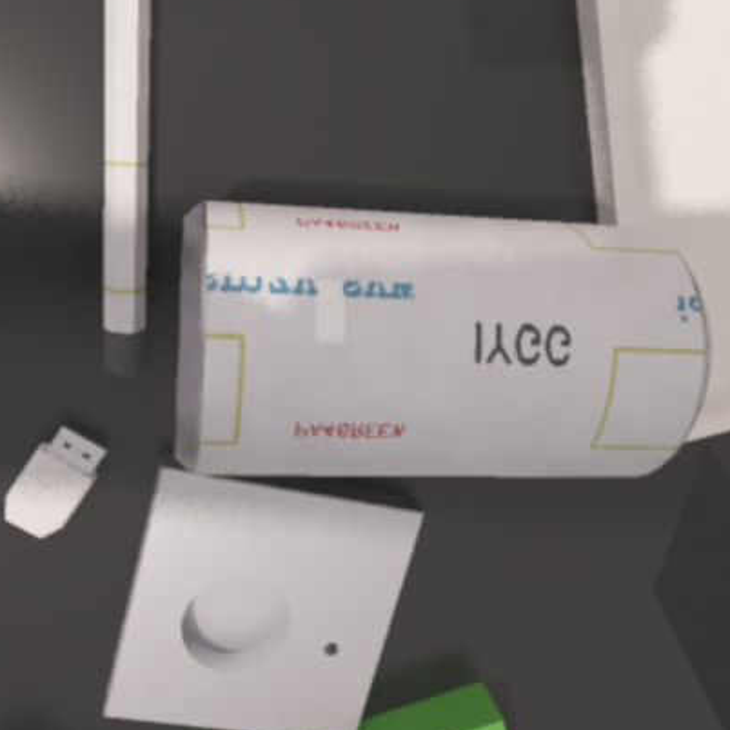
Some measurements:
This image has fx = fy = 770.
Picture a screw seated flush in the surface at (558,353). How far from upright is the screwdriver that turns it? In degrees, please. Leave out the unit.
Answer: 13
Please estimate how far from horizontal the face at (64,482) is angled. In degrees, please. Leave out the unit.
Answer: 0
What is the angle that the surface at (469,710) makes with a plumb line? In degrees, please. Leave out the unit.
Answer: 0
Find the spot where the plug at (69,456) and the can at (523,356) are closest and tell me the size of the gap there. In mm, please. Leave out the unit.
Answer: 28
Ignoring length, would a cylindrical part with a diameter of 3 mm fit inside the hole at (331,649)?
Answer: Yes
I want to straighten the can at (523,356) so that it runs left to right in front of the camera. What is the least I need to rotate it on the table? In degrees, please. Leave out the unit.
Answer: 6
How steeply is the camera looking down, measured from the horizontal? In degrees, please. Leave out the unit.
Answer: 68
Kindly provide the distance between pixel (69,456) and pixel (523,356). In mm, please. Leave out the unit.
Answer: 129
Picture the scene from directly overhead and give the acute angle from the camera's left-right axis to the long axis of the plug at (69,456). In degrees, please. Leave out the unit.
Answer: 53
